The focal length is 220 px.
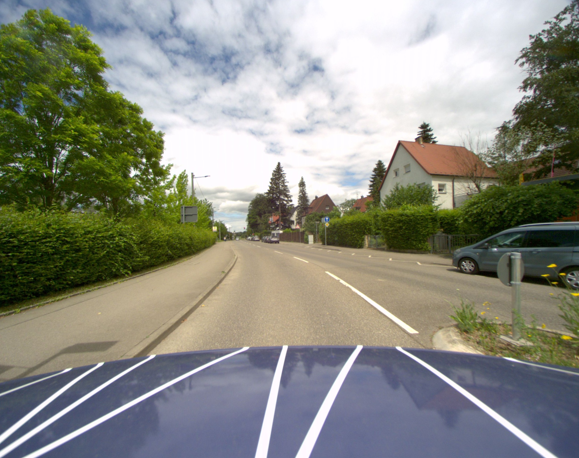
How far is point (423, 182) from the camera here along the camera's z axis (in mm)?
22863

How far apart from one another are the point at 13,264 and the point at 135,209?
8481 mm

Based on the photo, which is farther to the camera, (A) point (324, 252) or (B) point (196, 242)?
(A) point (324, 252)

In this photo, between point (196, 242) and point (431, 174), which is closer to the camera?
point (196, 242)

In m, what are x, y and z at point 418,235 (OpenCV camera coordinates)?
(8.43, 0.46, 14.57)

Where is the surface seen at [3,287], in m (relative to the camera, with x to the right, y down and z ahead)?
(-5.72, 1.17, 4.29)

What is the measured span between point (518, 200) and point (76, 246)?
1564cm

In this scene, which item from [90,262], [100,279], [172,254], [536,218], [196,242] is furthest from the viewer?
[196,242]

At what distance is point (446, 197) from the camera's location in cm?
2216

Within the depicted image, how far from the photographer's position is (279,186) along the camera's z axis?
7117 centimetres

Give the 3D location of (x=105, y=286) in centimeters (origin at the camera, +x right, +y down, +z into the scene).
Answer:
(-573, 179, 672)

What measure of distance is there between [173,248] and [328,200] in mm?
48247

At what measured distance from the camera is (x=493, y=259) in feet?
23.9

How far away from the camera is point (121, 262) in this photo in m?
7.68

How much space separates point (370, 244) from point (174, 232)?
52.5 feet

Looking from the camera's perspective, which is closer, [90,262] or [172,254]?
[90,262]

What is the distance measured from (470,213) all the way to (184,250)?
16.6 metres

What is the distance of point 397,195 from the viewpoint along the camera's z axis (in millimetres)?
23519

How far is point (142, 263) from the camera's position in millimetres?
8846

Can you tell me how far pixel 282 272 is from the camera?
9623mm

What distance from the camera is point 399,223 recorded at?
1599cm

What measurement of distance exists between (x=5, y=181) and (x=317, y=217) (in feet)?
111

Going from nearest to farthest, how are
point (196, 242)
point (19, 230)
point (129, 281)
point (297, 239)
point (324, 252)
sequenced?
point (19, 230)
point (129, 281)
point (196, 242)
point (324, 252)
point (297, 239)
